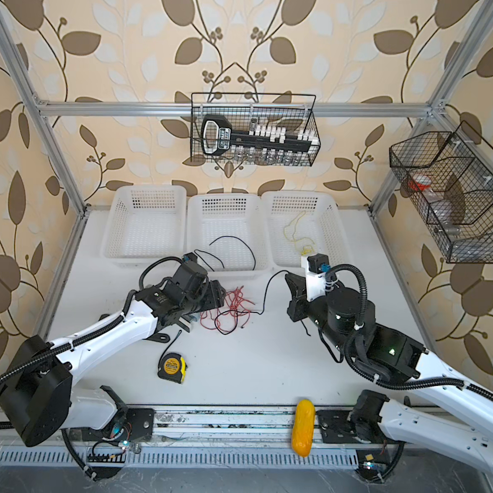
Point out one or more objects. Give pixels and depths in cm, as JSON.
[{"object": "back black wire basket", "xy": [227, 129], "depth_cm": 83.4}, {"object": "yellow black tape measure", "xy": [172, 367], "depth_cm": 81.3}, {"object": "red white item in basket", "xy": [420, 183], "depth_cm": 82.1}, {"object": "yellow corn toy", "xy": [304, 417], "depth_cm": 73.4}, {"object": "side black wire basket", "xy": [456, 183], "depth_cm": 81.2}, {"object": "black socket tool set", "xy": [218, 137], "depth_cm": 85.6}]
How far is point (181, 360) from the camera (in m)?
0.822
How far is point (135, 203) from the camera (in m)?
1.195
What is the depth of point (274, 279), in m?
0.753
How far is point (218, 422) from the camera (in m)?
0.764
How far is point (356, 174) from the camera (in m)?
1.134
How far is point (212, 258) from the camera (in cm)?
107.1
